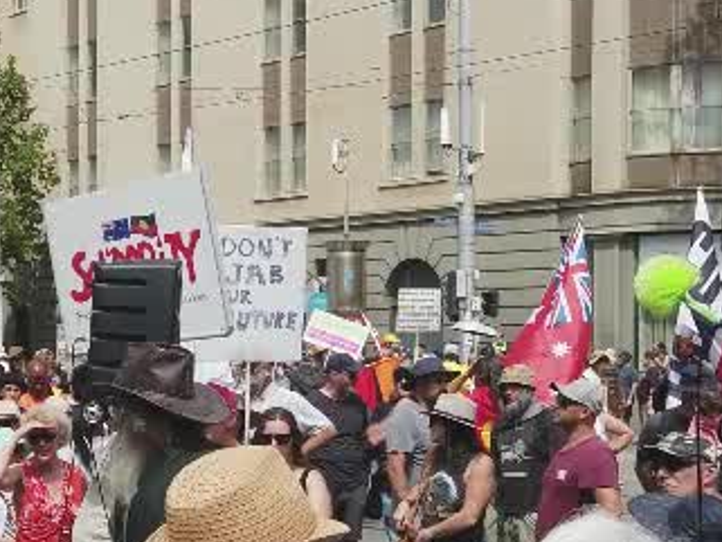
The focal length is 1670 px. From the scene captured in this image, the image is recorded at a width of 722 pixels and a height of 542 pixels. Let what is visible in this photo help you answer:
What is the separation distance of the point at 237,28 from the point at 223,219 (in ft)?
15.0

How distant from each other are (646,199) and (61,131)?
867 inches

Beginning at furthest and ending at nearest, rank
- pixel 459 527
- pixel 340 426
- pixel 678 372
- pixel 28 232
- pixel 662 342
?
pixel 28 232 → pixel 662 342 → pixel 678 372 → pixel 340 426 → pixel 459 527

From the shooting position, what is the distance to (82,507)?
775cm

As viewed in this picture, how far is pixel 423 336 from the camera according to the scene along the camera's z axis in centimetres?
3487

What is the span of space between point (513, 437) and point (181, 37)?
32997 mm

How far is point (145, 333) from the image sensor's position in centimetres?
805

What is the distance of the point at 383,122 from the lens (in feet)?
119

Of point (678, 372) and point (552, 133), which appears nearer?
point (678, 372)

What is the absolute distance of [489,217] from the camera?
33.4m

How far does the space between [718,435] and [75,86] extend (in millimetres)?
38151

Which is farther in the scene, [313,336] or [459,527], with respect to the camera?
[313,336]

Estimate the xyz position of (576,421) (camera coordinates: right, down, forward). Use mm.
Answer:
(1134, 803, 9030)

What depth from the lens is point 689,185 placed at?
3043 centimetres

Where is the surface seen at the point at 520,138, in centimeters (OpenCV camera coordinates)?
(302, -253, 3298)

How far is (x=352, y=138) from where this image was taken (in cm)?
3694

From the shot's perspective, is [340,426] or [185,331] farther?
[340,426]

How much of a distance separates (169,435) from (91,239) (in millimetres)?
3930

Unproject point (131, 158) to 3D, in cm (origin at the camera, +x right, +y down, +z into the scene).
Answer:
(-608, -299, 4426)

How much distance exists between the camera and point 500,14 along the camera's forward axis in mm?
33276

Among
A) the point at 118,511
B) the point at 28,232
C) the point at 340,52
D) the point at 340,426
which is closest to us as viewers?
the point at 118,511

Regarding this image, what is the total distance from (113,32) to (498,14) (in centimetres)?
1478

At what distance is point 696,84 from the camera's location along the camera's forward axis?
3063cm
